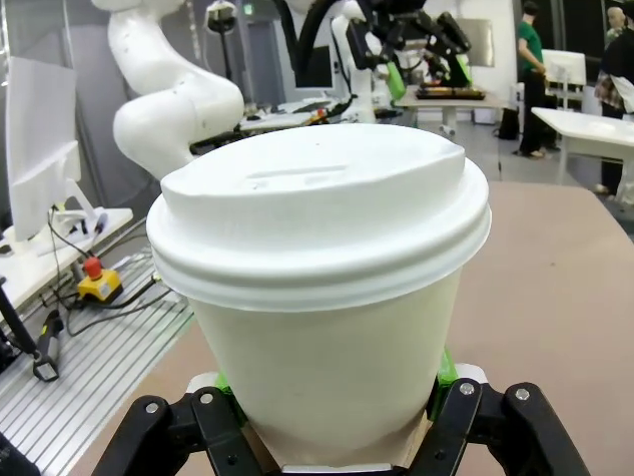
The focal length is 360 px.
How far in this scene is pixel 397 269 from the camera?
0.06 m

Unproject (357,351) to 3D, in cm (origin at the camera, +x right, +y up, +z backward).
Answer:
(0.8, -2.3, -7.1)

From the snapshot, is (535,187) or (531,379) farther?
(535,187)

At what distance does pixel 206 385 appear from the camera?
104 millimetres

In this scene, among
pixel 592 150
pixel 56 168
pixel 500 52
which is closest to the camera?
pixel 56 168

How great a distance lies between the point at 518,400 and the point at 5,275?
41.13 inches

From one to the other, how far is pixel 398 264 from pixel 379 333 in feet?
0.06

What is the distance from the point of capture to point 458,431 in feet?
0.25

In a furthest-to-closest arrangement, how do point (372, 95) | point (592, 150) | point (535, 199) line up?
1. point (372, 95)
2. point (592, 150)
3. point (535, 199)

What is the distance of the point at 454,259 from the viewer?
0.07 m

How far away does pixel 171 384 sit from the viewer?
0.32 m

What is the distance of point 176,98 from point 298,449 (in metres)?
0.59

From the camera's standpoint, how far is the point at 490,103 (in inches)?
63.71

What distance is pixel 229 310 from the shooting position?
2.70 inches

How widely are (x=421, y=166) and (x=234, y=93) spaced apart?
663 millimetres

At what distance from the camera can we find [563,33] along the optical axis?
12.671 feet

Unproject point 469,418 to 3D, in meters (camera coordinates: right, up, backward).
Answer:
(0.040, -0.047, -0.081)

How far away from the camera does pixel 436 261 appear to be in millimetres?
64

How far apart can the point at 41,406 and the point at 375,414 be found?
0.66 m

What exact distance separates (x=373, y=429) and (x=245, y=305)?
58 mm

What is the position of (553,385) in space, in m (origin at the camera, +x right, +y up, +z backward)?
(0.208, -0.128, -0.253)

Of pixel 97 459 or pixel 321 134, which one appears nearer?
pixel 321 134

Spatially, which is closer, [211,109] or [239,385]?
[239,385]
